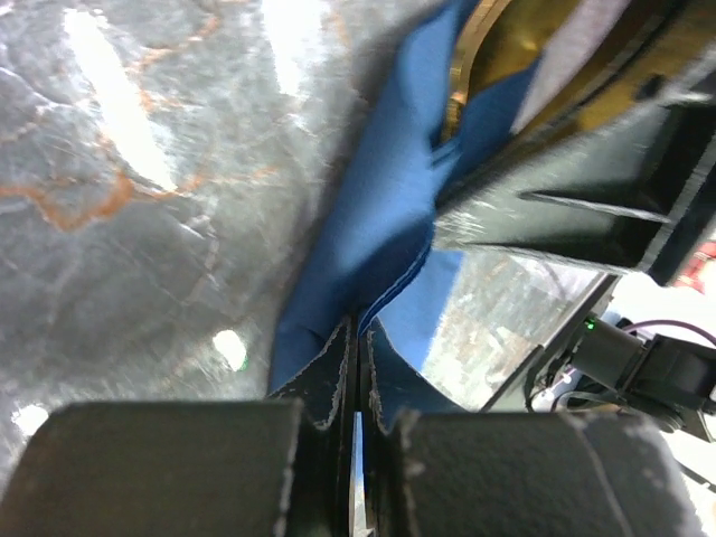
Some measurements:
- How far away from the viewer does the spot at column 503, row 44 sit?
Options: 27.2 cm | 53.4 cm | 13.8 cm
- 13.8 cm
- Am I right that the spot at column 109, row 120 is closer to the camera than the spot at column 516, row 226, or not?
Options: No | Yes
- Yes
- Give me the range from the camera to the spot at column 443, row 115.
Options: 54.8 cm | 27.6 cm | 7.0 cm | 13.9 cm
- 13.9 cm
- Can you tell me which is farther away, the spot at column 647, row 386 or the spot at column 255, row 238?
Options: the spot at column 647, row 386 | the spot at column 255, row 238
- the spot at column 647, row 386
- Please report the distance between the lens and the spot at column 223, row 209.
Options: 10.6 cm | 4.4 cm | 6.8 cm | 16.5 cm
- 10.6 cm
